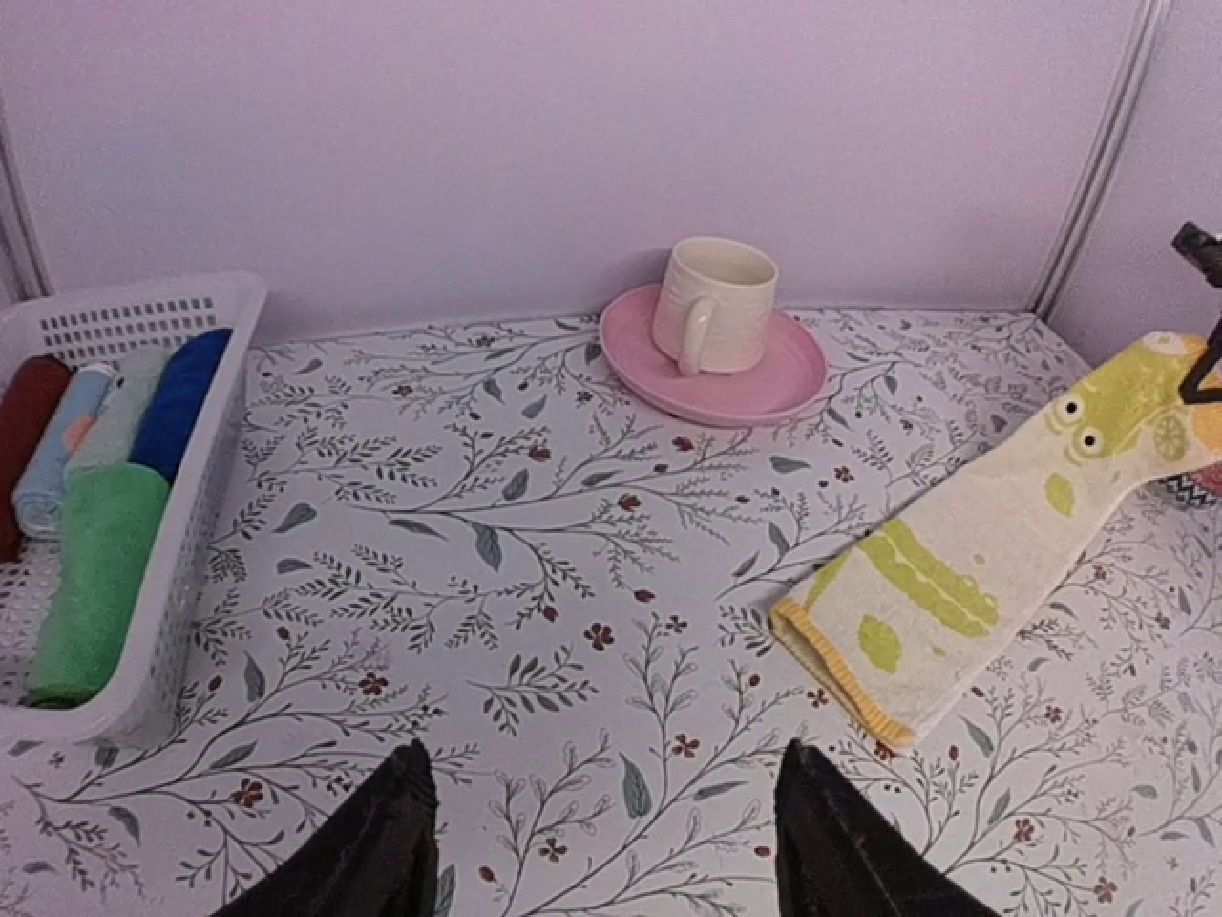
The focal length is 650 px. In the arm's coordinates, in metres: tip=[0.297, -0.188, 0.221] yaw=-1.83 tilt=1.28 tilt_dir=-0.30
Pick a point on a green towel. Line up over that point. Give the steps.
Green towel: pixel (111, 501)
Spot straight below the gripper: below the picture
Gap right in the picture ≈ -0.247 m
Gap up in the picture ≈ 0.152 m
Picture right, in the arm's axes = (cos(yaw), sin(yaw)) = (cos(-1.83), sin(-1.83)) = (-0.256, -0.967)
Picture up, in the arm's axes = (-sin(yaw), cos(yaw)) = (0.967, -0.256)
Move = gap right · picture right + gap up · picture up = -0.247 · (-0.256, -0.967) + 0.152 · (0.967, -0.256) = (0.210, 0.200) m
Target = tip + move = (0.297, -0.188) + (0.210, 0.200) = (0.507, 0.012) m
Length of the move = √(0.210² + 0.200²) = 0.290 m
Already lined up (within 0.02 m)? 0.290 ≥ 0.02, so no
